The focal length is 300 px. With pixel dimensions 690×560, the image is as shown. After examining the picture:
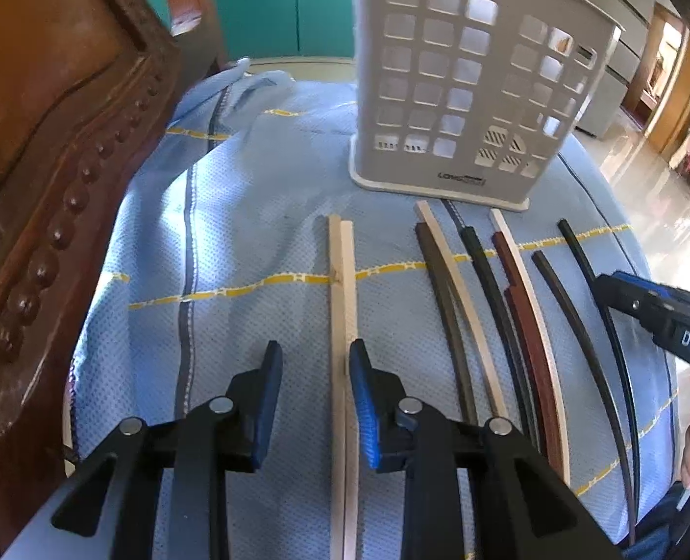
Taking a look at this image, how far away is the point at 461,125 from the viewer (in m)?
0.143

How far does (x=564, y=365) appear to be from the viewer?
13.5 cm

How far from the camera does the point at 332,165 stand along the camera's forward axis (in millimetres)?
191

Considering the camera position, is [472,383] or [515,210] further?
[515,210]

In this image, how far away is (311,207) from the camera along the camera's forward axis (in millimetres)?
171

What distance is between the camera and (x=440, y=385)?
12.9 cm

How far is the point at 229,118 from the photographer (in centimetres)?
21.0

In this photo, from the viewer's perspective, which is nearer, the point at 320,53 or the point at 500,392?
the point at 500,392

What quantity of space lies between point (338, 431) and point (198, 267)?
0.107 meters

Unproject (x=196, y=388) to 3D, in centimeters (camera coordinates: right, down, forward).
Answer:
(-6.4, 4.8, 11.5)

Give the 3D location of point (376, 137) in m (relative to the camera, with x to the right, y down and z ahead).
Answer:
(0.019, -0.081, 0.158)

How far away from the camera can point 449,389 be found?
0.128 m

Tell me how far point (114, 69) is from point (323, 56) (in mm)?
1491

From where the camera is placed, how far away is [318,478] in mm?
105

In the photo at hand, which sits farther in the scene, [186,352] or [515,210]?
[515,210]

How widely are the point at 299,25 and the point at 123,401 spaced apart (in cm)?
154.5

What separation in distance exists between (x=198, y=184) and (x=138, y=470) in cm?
17.1

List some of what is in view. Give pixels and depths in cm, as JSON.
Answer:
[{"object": "blue cloth", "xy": [239, 233], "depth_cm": 15.6}, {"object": "white perforated utensil holder", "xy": [468, 87], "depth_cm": 12.1}]
